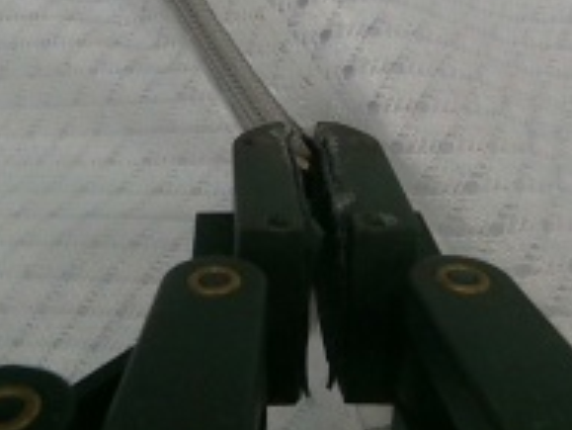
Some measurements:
(1) When you look at this photo, can you tell me which of the two, the spot at pixel (161, 152) or the spot at pixel (280, 395), is positioned farther away from the camera that took it?
Solution: Looking at the spot at pixel (161, 152) and the spot at pixel (280, 395), the one further back is the spot at pixel (161, 152).
(2) Can you tell if the spot at pixel (460, 212) is closer to the camera than the spot at pixel (389, 301)? Yes or no?
Solution: No
(3) The spot at pixel (377, 375) vs the spot at pixel (179, 152), which is nearer the lens?
Solution: Comparing how far the spot at pixel (377, 375) and the spot at pixel (179, 152) are from the camera, the nearer is the spot at pixel (377, 375).
